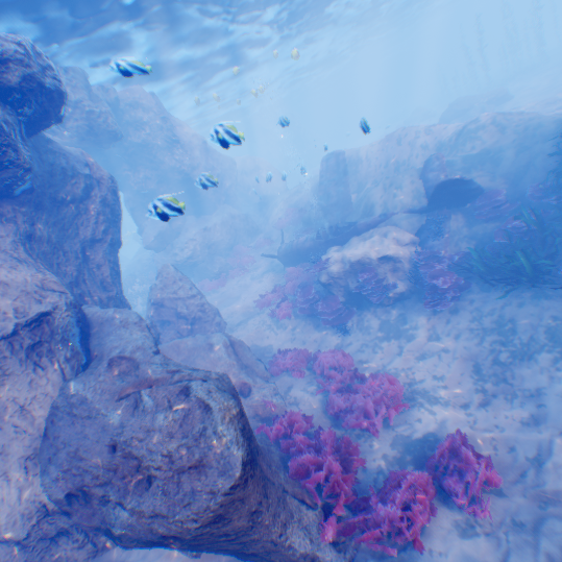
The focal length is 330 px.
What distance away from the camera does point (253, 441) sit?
6.06 m

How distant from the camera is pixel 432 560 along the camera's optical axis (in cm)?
520

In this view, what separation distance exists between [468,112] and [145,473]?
33.5 m

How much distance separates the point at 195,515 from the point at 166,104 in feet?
99.0

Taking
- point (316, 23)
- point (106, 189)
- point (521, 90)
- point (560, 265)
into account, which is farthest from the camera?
point (521, 90)

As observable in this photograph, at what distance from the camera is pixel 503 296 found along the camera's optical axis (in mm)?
10003

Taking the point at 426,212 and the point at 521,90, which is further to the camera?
the point at 521,90

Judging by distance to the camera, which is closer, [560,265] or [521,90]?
[560,265]

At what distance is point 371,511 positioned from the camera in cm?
574

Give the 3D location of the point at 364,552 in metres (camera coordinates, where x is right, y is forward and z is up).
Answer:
(1.35, 5.53, -4.38)

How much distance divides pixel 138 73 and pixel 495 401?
10.3m

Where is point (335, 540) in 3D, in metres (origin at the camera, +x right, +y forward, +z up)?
(0.89, 5.61, -4.26)

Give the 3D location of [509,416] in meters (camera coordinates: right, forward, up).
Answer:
(4.96, 7.36, -2.94)

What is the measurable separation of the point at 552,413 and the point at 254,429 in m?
6.33

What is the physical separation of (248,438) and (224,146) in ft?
16.4

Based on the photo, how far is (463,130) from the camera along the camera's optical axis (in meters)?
15.5

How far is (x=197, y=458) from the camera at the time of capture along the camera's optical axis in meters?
5.25

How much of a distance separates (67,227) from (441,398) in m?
11.8

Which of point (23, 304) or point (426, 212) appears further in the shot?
point (426, 212)

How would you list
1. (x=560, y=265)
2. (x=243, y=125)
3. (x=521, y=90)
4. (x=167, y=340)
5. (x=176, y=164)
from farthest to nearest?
(x=243, y=125) → (x=521, y=90) → (x=176, y=164) → (x=167, y=340) → (x=560, y=265)

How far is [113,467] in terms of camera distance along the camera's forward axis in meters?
5.62

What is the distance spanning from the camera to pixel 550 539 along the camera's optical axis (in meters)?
4.95

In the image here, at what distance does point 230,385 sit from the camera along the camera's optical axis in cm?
689
